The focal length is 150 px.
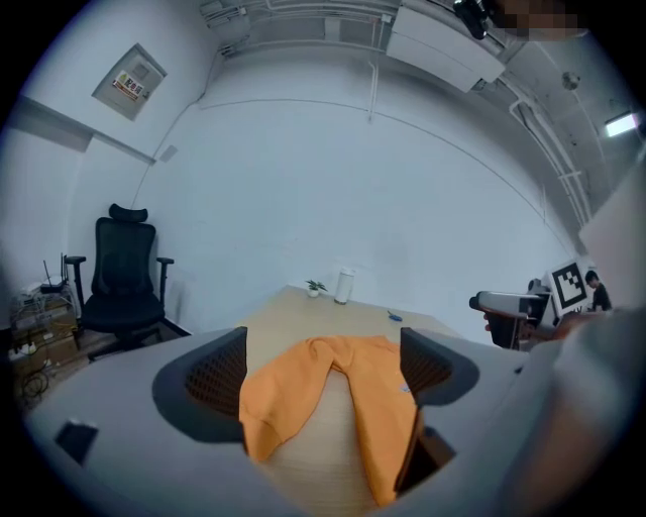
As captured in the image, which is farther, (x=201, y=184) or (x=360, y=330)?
(x=201, y=184)

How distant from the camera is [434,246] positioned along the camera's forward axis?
891 mm

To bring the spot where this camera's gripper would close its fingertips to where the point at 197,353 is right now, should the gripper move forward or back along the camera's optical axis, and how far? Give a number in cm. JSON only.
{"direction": "back", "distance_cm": 5.4}

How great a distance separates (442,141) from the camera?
871mm

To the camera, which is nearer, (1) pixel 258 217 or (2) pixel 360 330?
(2) pixel 360 330

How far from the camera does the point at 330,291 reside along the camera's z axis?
904 millimetres

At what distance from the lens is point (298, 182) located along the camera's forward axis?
890 millimetres

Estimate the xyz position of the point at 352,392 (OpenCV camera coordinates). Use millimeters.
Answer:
(50, 249, 226)

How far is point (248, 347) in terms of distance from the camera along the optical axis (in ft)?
0.959

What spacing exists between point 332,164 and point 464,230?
1059 millimetres

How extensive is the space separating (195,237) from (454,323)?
79.98 inches

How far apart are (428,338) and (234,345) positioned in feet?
0.423

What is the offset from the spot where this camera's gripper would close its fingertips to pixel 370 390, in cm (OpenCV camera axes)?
(7.9, 20.5, 12.5)

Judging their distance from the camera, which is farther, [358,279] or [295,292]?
[358,279]

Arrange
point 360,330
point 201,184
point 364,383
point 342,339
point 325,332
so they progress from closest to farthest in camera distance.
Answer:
1. point 364,383
2. point 342,339
3. point 325,332
4. point 360,330
5. point 201,184

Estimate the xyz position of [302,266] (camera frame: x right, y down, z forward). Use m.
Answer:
(-0.142, 0.049, 0.903)

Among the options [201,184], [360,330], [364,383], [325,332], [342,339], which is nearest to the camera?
[364,383]

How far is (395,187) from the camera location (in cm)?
88.5

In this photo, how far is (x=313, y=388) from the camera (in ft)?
0.732

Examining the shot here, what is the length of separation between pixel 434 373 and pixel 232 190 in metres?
1.204

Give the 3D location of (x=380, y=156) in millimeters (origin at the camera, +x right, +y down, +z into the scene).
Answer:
(362, -685, 880)

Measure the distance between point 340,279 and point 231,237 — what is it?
2.446 feet

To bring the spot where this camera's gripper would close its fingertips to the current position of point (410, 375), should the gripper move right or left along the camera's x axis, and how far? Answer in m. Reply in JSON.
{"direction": "right", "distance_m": 0.054}

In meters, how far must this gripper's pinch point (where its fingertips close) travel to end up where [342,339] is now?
0.337

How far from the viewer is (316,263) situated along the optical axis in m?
0.901

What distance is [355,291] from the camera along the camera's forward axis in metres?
0.903

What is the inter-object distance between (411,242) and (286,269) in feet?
2.623
